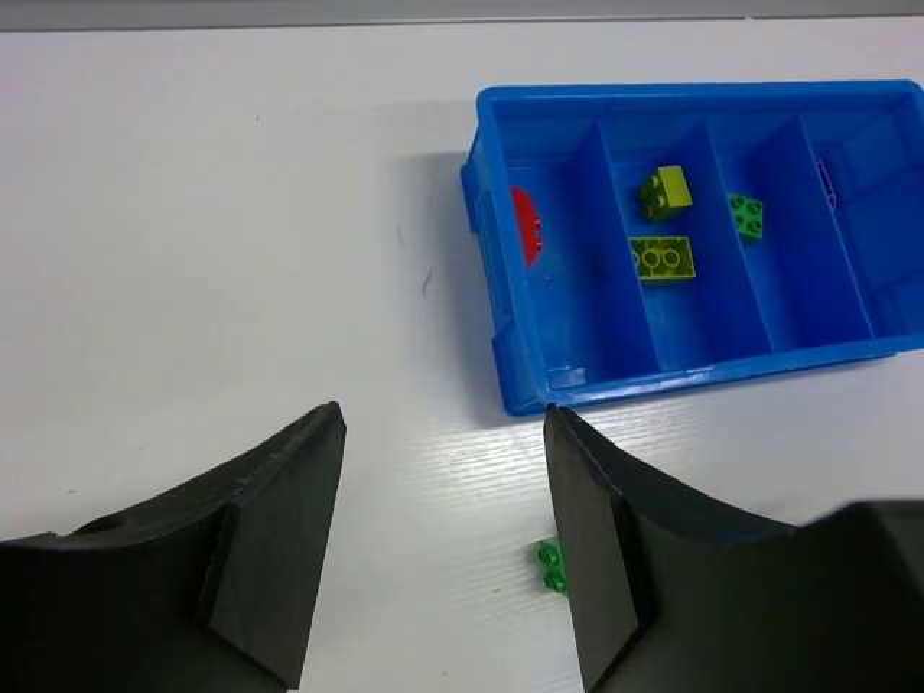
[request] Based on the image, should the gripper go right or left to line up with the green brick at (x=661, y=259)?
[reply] right
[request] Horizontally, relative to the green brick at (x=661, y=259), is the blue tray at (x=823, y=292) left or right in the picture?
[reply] right
